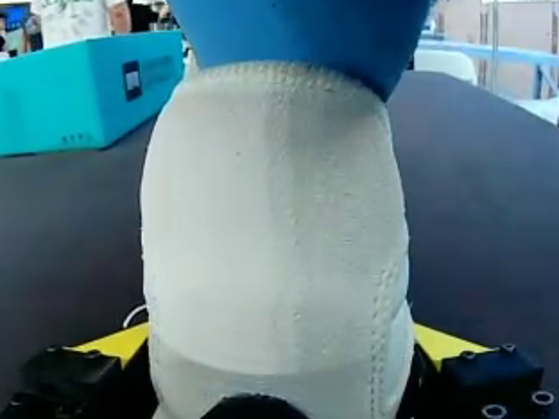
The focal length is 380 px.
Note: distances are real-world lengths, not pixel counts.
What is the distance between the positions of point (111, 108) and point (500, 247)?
1.485 feet

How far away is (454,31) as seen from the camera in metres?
4.287

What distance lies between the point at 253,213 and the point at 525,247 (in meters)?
0.219

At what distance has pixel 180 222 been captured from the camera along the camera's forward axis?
0.235ft

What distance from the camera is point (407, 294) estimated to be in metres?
0.186

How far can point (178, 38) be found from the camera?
26.43 inches

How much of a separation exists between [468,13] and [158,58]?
483.3 centimetres

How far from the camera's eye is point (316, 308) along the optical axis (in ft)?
0.220

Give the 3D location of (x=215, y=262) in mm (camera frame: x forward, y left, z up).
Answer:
(69, 12, -10)

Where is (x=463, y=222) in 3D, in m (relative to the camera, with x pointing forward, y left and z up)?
(0.244, -0.128, -0.011)

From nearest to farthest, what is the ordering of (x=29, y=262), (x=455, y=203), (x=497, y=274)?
(x=497, y=274) < (x=29, y=262) < (x=455, y=203)

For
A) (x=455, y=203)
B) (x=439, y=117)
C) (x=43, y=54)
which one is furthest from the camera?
(x=439, y=117)

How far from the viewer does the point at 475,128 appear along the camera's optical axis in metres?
0.456

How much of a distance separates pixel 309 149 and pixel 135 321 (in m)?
0.151

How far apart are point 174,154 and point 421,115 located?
51.2cm

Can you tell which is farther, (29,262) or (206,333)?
(29,262)

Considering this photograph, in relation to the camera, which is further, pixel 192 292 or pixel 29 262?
pixel 29 262

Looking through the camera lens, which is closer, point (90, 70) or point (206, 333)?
point (206, 333)

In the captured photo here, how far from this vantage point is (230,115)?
0.066 meters

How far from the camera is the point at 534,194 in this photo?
0.275 meters

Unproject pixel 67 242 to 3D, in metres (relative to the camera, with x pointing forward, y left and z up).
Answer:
(0.244, 0.153, -0.026)

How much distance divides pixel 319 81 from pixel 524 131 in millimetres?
502

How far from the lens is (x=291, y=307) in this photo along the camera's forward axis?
0.067m
